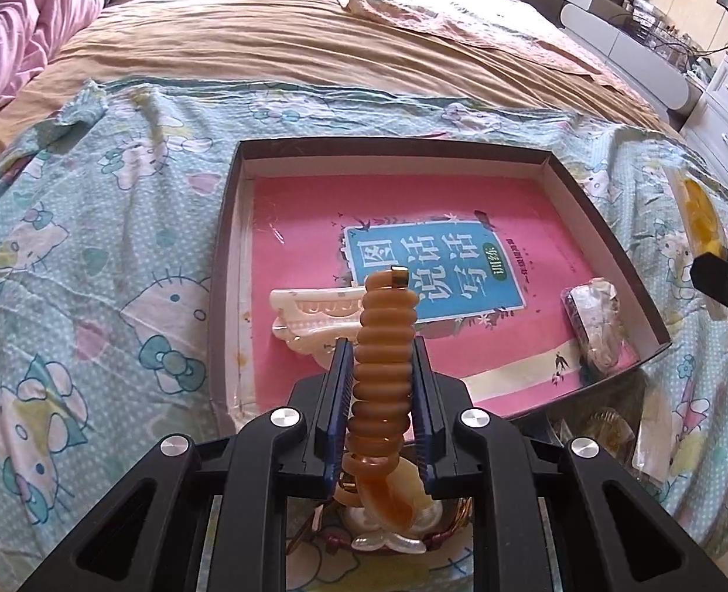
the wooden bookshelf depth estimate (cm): Not in frame.
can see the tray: YES.
